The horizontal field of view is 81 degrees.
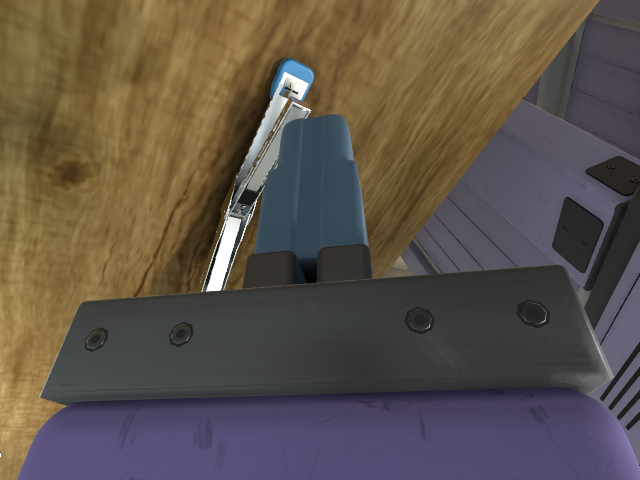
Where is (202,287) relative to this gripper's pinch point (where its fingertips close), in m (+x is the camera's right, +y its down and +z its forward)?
(-0.079, 0.058, 0.116)

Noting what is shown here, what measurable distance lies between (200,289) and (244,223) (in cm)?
5.3

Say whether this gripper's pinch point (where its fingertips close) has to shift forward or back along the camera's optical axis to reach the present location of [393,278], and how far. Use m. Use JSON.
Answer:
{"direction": "back", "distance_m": 0.061}

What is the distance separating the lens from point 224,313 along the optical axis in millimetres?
70

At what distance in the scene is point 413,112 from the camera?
0.243m

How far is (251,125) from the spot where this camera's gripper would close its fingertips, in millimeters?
105

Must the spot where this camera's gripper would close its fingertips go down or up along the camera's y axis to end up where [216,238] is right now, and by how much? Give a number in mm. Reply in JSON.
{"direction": "down", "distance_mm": 26}

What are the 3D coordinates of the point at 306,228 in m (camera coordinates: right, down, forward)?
(-0.003, -0.003, 0.088)

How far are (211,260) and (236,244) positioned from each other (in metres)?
0.019

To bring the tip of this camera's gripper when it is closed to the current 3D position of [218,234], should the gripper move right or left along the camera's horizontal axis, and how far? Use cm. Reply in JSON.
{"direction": "left", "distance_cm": 6.7}

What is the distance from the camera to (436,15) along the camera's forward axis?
208 millimetres

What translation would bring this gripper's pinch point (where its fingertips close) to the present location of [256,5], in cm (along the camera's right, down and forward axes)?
(-3.2, -8.6, 5.1)

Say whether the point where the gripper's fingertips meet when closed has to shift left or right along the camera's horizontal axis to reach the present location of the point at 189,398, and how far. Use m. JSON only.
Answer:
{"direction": "left", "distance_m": 0.024}

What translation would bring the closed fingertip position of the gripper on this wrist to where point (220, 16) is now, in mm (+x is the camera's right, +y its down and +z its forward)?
(-49, -80, 50)

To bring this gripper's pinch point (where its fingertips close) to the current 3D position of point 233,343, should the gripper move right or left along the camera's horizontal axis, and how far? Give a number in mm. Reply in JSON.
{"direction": "left", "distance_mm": 17}

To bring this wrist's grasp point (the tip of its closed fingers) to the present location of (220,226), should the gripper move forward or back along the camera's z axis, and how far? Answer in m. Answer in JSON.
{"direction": "forward", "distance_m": 0.110}

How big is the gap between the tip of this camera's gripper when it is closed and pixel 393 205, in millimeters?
172

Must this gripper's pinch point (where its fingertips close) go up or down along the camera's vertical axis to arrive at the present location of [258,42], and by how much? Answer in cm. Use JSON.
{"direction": "up", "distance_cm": 7.4}

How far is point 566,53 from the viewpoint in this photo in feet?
2.968
